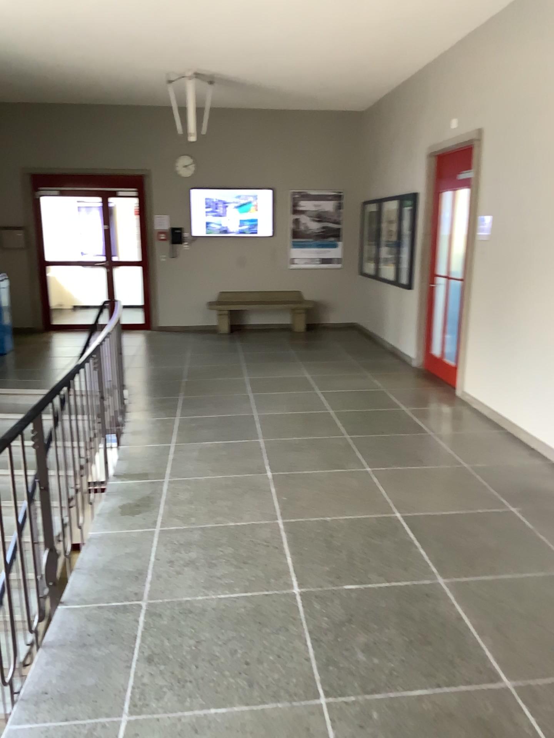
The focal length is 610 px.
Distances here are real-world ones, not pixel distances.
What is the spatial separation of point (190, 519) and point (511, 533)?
176 centimetres

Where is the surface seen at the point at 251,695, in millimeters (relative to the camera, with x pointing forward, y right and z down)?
(2186, -89, 1195)

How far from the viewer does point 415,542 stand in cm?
321

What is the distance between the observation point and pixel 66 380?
3.19m

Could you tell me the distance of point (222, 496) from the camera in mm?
3777

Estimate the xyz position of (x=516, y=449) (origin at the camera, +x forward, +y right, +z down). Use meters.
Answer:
(4.53, 1.78, 0.66)

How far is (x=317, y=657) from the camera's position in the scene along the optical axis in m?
2.37

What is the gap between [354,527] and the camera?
3.37m

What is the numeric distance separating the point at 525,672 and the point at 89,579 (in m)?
1.92

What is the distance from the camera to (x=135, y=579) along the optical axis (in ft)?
9.47

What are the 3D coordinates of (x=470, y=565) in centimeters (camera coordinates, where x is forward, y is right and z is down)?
(299, 95, 100)

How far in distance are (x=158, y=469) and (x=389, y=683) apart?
7.72 ft

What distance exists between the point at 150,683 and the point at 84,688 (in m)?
0.24

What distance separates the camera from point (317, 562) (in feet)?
9.94

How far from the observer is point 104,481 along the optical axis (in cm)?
396

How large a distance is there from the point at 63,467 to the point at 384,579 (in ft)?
5.37

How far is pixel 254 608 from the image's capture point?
2.67 metres
